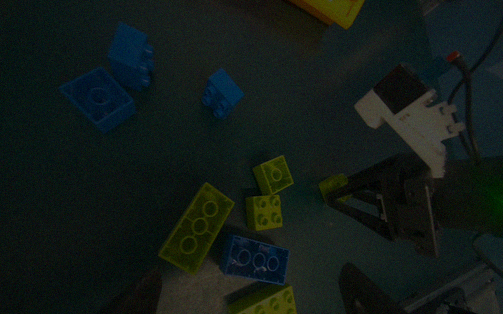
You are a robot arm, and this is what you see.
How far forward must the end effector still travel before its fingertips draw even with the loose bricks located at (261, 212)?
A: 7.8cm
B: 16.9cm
A: 7.8cm
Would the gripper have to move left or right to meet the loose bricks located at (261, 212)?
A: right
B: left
A: right
